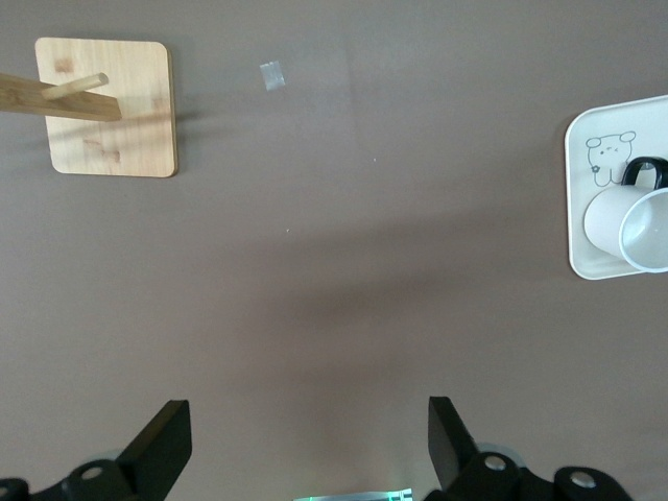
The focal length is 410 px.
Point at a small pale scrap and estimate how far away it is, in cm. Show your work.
Position in the image: (272, 73)
Opposite edges: (269, 63), (276, 88)
Size in pixels = √((276 - 269)² + (88 - 63)²) = 26 px
Real size ≈ 3.0 cm
Depth = focal length × real size / size in pixels = 410 × 3.0 / 26 = 47.3 cm
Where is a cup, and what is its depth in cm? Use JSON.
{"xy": [627, 214], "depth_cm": 43.7}
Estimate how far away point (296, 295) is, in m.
0.562
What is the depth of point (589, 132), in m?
0.495
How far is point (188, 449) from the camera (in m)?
0.150
